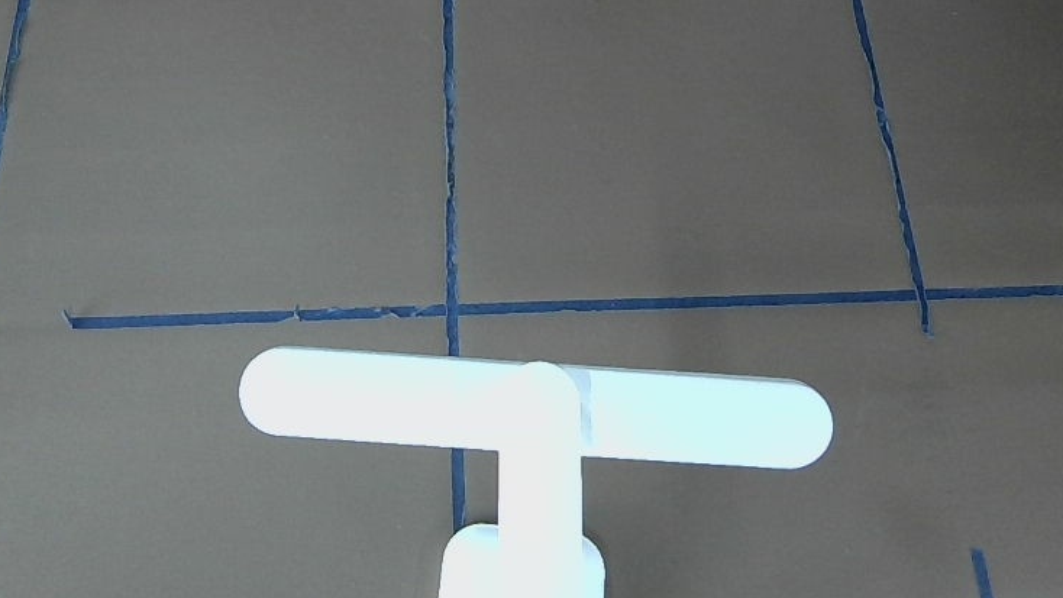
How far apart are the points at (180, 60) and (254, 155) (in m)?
0.124
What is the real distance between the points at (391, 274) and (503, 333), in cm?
10.7
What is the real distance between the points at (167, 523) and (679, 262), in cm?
45.9
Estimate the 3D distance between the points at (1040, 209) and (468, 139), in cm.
51.6
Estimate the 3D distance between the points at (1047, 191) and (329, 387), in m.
0.728
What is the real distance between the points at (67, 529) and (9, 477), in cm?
6.3
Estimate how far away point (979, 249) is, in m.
0.880
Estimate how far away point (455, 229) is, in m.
0.866
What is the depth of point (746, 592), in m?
0.754
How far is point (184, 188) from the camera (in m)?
0.870
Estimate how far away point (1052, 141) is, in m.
0.926
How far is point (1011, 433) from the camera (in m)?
0.813
